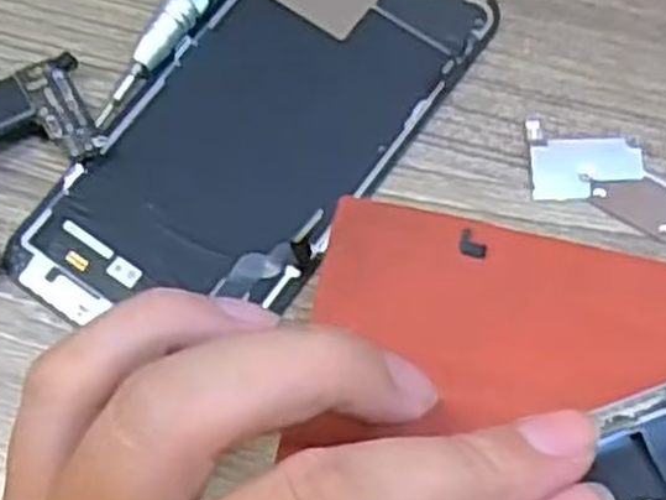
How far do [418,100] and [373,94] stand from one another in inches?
0.49

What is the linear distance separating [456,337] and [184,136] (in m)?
0.10

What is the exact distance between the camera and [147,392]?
0.496 feet

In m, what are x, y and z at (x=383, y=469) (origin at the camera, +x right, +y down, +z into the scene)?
(0.008, 0.037, 0.161)

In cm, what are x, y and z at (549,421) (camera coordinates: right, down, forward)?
(4.1, 3.3, 18.4)

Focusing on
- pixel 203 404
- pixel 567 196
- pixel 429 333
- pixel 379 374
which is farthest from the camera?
pixel 567 196

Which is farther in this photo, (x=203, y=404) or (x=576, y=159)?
(x=576, y=159)

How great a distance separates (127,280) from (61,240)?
21 mm

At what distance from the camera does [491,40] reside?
280 mm

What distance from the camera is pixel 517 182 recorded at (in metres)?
0.27

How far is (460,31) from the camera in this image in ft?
0.92

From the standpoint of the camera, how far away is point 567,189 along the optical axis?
0.26 m

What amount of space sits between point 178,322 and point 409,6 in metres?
0.14

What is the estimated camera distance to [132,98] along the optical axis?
0.27 meters

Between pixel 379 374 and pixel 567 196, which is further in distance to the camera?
pixel 567 196

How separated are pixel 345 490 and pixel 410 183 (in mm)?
124

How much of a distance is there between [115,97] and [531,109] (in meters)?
0.11

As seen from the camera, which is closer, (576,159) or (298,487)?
(298,487)

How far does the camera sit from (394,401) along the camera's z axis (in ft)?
0.57

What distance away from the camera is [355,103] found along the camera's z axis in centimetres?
27.4

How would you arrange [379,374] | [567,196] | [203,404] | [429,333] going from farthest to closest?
[567,196] > [429,333] > [379,374] > [203,404]

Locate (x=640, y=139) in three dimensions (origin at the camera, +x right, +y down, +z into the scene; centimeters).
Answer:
(8.3, -3.0, 26.9)

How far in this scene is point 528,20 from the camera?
0.28 metres
